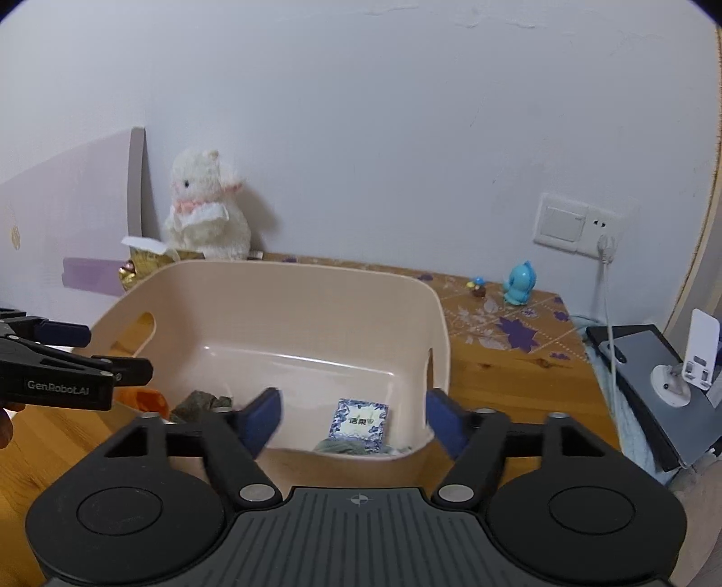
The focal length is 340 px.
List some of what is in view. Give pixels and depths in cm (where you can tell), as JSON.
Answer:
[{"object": "blue figurine", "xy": [520, 281], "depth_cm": 47.4}, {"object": "orange scrunchie", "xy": [145, 399]}, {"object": "white stand", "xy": [659, 375]}, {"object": "beige plastic basket", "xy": [252, 279], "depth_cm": 33.5}, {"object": "blurred green plaid scrunchie", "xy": [343, 445]}, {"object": "blue-and-white patterned box", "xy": [359, 418], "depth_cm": 28.5}]

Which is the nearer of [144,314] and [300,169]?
[144,314]

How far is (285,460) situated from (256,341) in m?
0.237

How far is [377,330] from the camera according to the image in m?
0.341

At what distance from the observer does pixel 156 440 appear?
70 millimetres

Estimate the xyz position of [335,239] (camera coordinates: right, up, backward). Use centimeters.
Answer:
(-4.6, 13.8, -58.9)

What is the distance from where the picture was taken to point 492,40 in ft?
1.141

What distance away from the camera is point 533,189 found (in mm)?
465

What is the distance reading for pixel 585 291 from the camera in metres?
0.530

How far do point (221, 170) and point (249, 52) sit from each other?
22.3cm

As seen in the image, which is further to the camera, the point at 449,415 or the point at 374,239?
the point at 374,239

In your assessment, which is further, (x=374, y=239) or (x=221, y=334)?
(x=374, y=239)

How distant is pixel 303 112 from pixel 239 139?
0.131 meters

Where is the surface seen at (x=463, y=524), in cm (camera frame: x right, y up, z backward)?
(1.8, -3.6, -4.8)

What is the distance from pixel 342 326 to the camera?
0.346 meters

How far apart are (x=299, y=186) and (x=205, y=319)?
30.1 cm

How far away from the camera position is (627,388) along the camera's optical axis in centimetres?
39.6

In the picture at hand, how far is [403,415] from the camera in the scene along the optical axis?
311 mm
